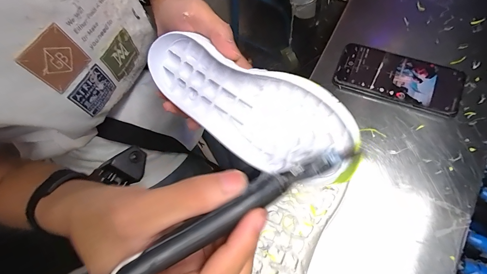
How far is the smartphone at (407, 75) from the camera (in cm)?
38.0
